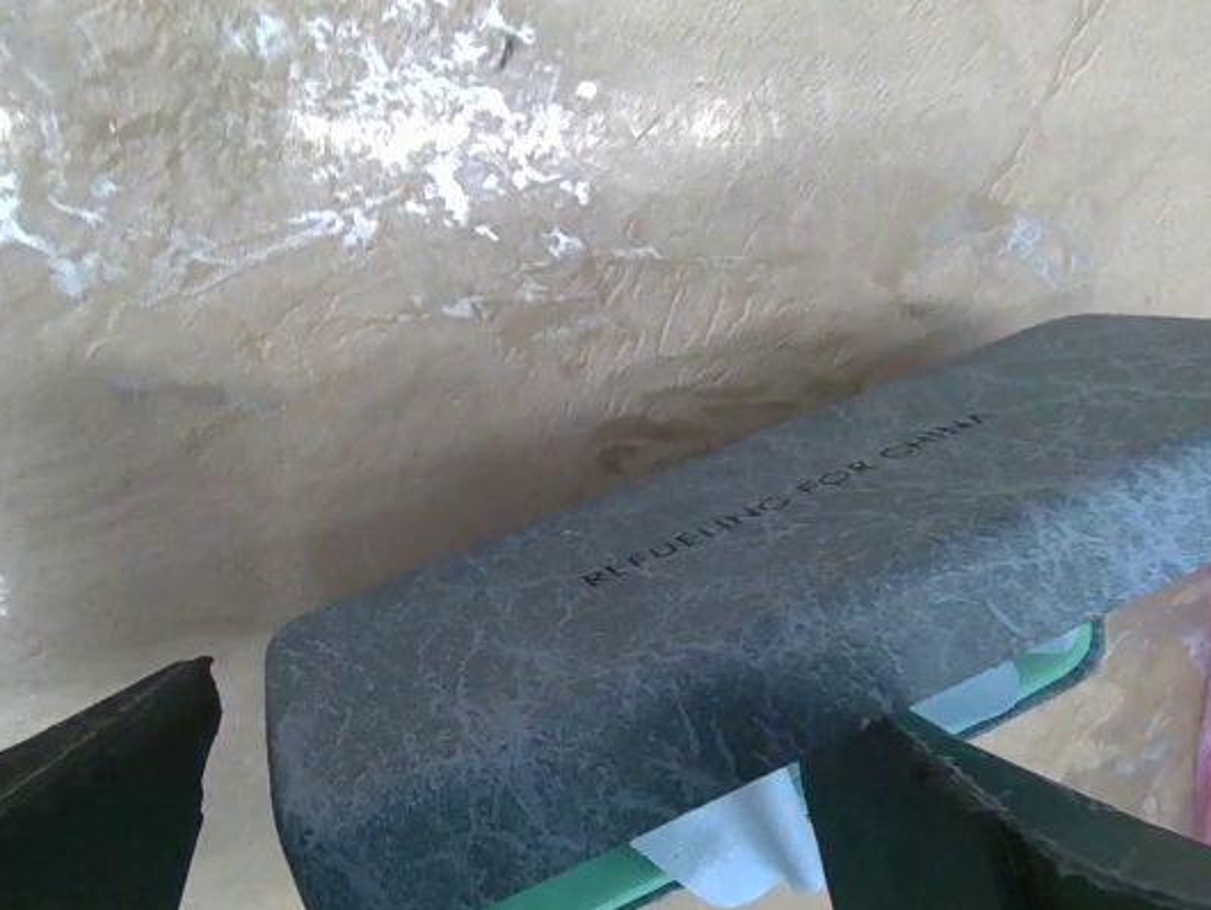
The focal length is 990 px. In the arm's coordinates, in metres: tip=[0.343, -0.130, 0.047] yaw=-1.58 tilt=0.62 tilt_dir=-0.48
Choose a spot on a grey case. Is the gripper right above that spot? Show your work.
Grey case: at (853, 584)
Where the gripper would land: (504, 682)
Error right in the image ≈ 0.030 m
Error up in the image ≈ 0.027 m
Image right, in the arm's axes = (cos(yaw), sin(yaw)) = (cos(-1.58), sin(-1.58)) = (-0.009, -1.000)
Image up, in the arm's axes = (-sin(yaw), cos(yaw)) = (1.000, -0.009)
Move = error right * image right + error up * image up = 0.030 * (-0.009, -1.000) + 0.027 * (1.000, -0.009) = (0.027, -0.030) m
New position = tip + move = (0.343, -0.130) + (0.027, -0.030) = (0.370, -0.160) m
Length of the move = sqrt(0.027^2 + (-0.030)^2) = 0.040 m
Lined up (within 0.02 m)? 0.040 >= 0.02, so no
